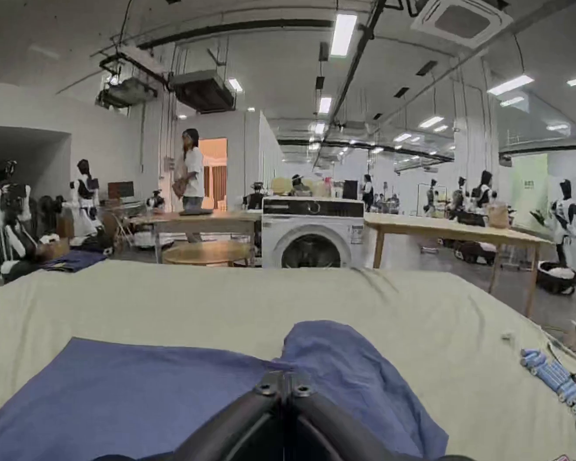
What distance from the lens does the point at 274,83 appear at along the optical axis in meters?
8.175

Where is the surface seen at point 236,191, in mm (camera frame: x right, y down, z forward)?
(-1336, -1041, 6355)

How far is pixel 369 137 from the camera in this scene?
8049 mm

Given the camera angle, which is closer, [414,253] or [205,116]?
[414,253]

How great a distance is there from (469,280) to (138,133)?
7417 millimetres

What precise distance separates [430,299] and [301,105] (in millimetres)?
9147

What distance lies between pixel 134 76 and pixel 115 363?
6182 mm

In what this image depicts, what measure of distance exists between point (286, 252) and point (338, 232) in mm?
324

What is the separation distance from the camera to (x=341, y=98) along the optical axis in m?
6.339

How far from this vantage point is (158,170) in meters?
5.566

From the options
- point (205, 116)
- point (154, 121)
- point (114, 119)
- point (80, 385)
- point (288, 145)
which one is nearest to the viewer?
point (80, 385)

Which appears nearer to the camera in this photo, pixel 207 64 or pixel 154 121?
pixel 154 121

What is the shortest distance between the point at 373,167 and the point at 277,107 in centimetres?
406.6

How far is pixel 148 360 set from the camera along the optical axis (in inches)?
14.03

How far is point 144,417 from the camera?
23.8 centimetres

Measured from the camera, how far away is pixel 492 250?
3.211 metres

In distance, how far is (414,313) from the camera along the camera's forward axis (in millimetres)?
588

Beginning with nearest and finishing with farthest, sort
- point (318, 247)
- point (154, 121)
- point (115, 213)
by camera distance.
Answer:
point (318, 247) < point (115, 213) < point (154, 121)

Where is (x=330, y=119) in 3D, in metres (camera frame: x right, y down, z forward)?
(1.417, -3.791, 7.911)

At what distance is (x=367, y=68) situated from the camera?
6814mm

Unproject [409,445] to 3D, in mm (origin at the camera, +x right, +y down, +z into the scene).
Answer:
(156, 260, 205)

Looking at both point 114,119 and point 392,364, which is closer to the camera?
point 392,364

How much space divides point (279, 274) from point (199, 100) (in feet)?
18.762
